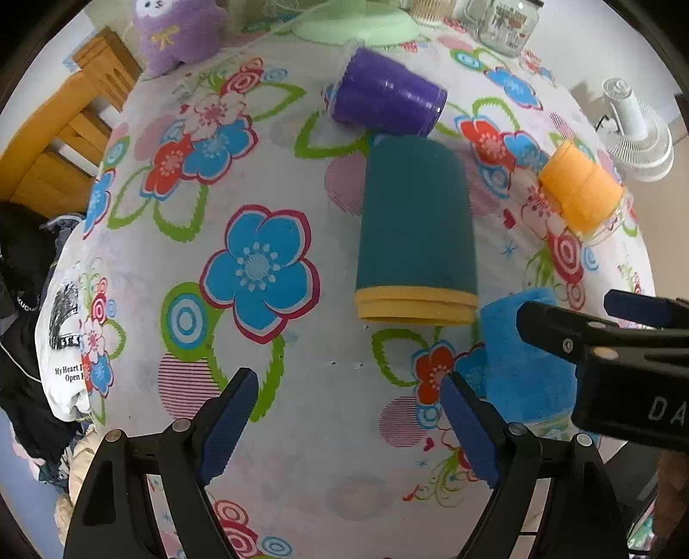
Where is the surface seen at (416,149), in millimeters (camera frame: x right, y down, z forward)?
(39, -85, 129)

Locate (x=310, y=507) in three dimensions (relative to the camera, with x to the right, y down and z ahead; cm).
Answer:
(-2.7, 15.5, 15.1)

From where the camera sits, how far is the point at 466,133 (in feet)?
0.622

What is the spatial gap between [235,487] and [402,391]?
5.86 inches

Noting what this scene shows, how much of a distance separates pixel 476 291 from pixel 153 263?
0.231 meters

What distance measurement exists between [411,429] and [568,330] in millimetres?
123

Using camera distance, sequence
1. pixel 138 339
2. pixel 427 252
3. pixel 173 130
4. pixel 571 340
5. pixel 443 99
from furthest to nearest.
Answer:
1. pixel 173 130
2. pixel 138 339
3. pixel 443 99
4. pixel 427 252
5. pixel 571 340

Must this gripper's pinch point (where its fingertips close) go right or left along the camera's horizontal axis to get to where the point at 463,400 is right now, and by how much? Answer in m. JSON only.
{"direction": "right", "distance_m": 0.045}

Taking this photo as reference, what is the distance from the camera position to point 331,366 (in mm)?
165

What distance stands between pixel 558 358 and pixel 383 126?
19.2 centimetres

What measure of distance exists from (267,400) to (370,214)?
133 millimetres

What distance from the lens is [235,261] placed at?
173 millimetres

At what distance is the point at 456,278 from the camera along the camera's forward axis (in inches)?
4.56

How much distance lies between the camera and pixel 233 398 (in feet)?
0.290

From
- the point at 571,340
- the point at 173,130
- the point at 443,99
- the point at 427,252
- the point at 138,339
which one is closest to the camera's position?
the point at 571,340

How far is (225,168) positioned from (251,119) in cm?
5.9

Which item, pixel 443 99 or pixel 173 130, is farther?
pixel 173 130

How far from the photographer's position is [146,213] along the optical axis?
0.582 feet

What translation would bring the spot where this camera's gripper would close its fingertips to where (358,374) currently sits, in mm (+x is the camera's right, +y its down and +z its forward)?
(8, 13, 34)

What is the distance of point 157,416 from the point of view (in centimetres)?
15.7

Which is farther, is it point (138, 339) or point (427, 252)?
point (138, 339)

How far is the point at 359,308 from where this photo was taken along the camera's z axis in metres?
0.132

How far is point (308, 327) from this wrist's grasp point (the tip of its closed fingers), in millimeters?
48

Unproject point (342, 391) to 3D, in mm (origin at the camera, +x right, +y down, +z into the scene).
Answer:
(-3, 59, 163)

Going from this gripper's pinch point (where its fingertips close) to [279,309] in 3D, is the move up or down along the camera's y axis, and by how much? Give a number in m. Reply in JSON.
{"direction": "up", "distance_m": 0.029}

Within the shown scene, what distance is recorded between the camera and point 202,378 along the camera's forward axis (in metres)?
0.163

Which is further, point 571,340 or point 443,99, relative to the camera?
point 443,99
